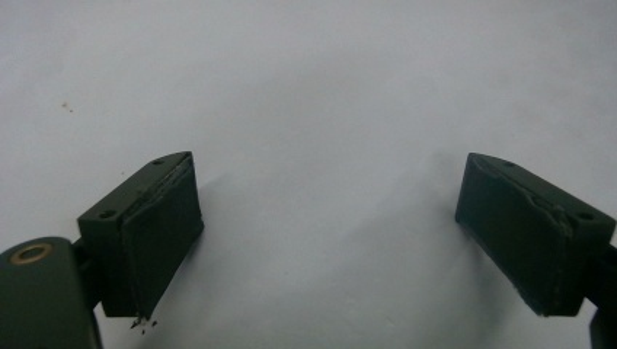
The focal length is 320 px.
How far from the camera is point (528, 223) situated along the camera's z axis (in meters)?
0.066

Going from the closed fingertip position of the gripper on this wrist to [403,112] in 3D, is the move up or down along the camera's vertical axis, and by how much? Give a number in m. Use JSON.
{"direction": "up", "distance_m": 0.026}

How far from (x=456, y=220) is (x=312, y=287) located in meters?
0.052

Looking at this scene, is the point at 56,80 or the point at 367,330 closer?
the point at 367,330

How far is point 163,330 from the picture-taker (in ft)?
0.292

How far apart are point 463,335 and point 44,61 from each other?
18.1 cm

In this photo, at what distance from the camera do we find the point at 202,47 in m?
0.131

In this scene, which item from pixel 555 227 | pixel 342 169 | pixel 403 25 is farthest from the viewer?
pixel 403 25

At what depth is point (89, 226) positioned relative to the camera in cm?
6.0

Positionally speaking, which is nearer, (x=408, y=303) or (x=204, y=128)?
(x=408, y=303)

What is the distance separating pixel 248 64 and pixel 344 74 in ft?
0.129

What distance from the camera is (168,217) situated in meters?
0.075

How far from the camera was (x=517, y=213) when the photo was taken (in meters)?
0.069

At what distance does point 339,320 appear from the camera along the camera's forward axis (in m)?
0.091

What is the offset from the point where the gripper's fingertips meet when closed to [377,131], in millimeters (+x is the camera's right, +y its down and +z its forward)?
(16, -18, 6)

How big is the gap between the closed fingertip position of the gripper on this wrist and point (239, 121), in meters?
0.042

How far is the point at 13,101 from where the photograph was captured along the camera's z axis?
0.119 metres

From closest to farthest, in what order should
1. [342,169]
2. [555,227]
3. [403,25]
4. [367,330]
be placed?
[555,227] < [367,330] < [342,169] < [403,25]

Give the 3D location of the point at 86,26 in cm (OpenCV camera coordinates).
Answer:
(-9.5, -6.4, 13.4)

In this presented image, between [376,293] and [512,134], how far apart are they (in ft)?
0.263

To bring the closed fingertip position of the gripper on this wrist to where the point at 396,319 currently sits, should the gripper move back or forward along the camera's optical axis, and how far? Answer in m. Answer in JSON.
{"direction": "back", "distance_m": 0.020}

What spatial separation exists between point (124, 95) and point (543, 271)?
0.141 m

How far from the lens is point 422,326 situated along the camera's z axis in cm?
9.1

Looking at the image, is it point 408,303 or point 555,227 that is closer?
point 555,227

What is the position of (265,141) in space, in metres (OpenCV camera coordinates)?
(-0.016, -0.012, 0.114)

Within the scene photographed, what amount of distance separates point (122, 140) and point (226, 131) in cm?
3.7

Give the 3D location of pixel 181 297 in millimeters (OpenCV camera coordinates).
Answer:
(-38, 36, 93)
